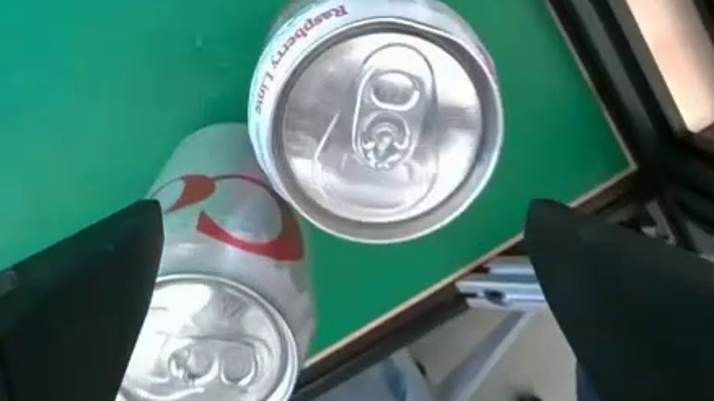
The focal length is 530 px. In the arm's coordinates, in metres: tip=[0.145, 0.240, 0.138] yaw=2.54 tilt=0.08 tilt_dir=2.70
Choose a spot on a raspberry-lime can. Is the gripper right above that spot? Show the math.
Raspberry-lime can: at (383, 132)
Where the gripper would land: (340, 175)
Offset right in the image ≈ 0.011 m
Offset up in the image ≈ 0.011 m
Image right, in the arm's axes = (cos(yaw), sin(yaw)) = (cos(2.54), sin(2.54)) = (-0.824, 0.566)
Image up, in the arm's axes = (-sin(yaw), cos(yaw)) = (-0.566, -0.824)
Move = offset right × image right + offset up × image up = 0.011 × (-0.824, 0.566) + 0.011 × (-0.566, -0.824) = (-0.015, -0.003) m
Goal = tip + move = (0.145, 0.240) + (-0.015, -0.003) = (0.130, 0.237) m
Length of the move = √((-0.015)² + (-0.003)²) = 0.015 m
Lined up (within 0.02 m)? 0.015 < 0.02, so yes
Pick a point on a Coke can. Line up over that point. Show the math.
Coke can: at (209, 334)
Where the gripper would land: (340, 175)
Offset right in the image ≈ -0.035 m
Offset up in the image ≈ -0.043 m
Image right, in the arm's axes = (cos(yaw), sin(yaw)) = (cos(2.54), sin(2.54)) = (-0.824, 0.566)
Image up, in the arm's axes = (-sin(yaw), cos(yaw)) = (-0.566, -0.824)
Move = offset right × image right + offset up × image up = -0.035 × (-0.824, 0.566) + (-0.043) × (-0.566, -0.824) = (0.053, 0.016) m
Goal = tip + move = (0.145, 0.240) + (0.053, 0.016) = (0.198, 0.256) m
Length of the move = √(0.053² + 0.016²) = 0.055 m
Lined up already (within 0.02 m)? 0.055 ≥ 0.02, so no
